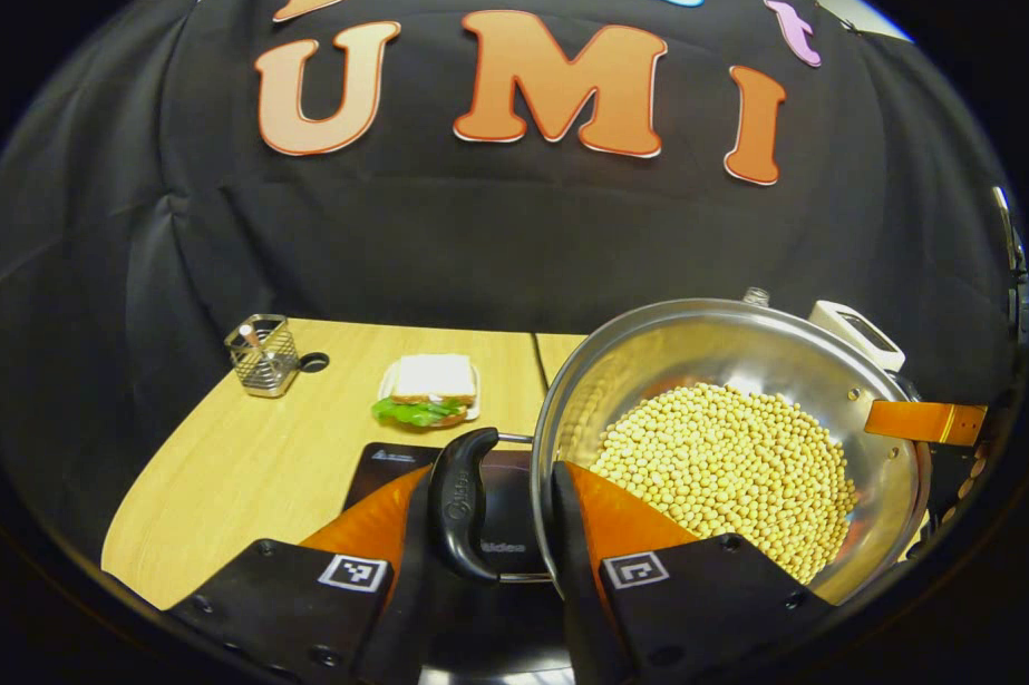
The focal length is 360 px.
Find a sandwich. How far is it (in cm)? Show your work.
Pixel: (433, 385)
Endpoints: (389, 390), (476, 390)
Size in the image = 476 - 389 = 87 px
Actual size ≈ 11.0 cm
Distance from the camera = focal length × actual size / size in the image = 360 × 11.0 / 87 = 45.5 cm
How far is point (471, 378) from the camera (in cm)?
45.7
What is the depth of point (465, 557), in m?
0.081
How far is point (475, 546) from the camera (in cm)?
8.6
